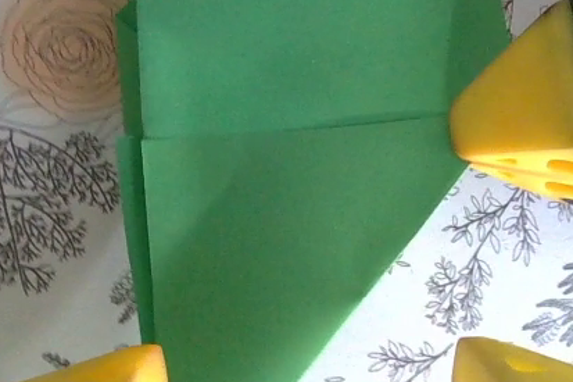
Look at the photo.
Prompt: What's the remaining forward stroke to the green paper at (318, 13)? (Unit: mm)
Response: Roughly 76 mm ahead of the tips.

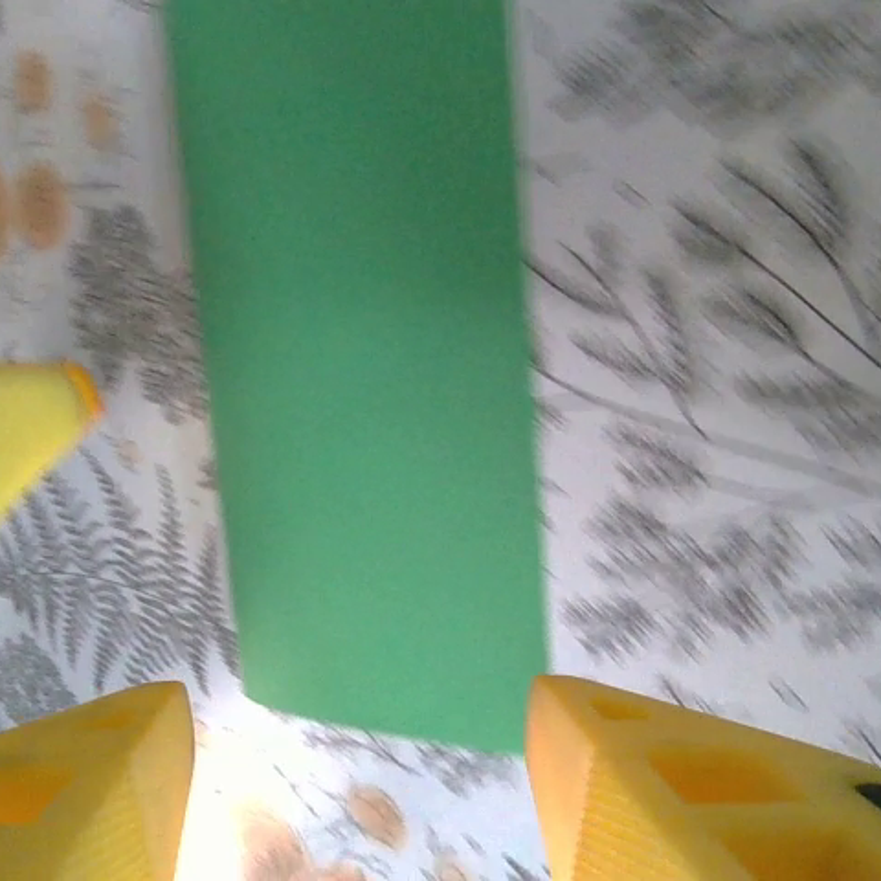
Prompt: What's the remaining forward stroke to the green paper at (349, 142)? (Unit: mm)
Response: Roughly 113 mm ahead of the tips.

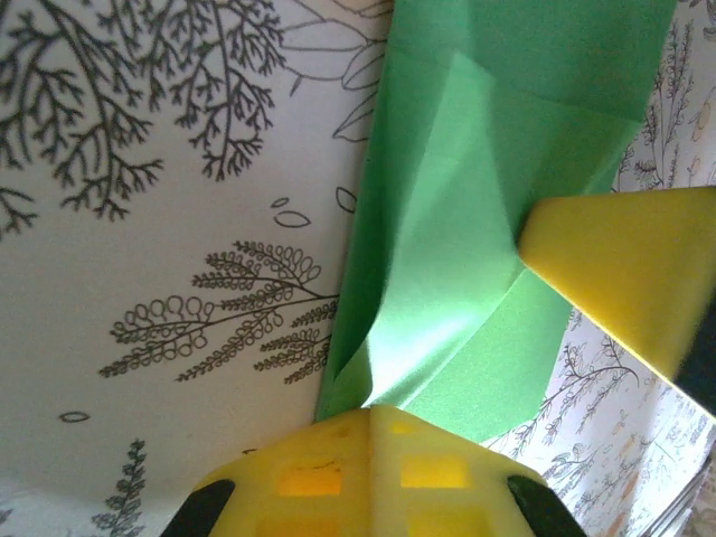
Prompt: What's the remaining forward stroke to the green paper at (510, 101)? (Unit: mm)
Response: Roughly 23 mm ahead of the tips.

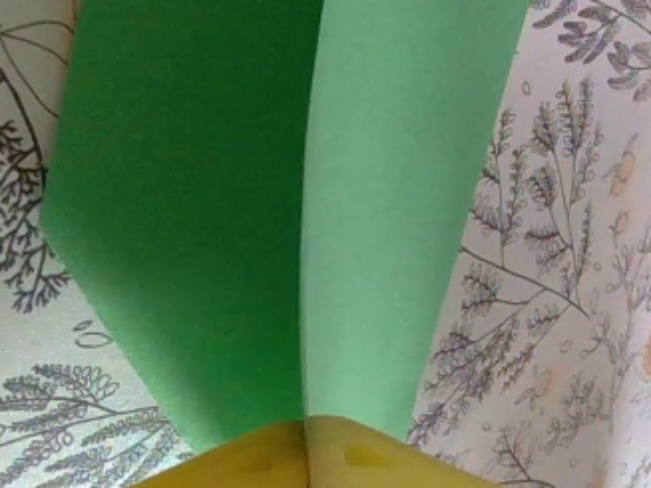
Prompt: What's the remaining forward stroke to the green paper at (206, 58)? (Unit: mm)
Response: Roughly 19 mm ahead of the tips.

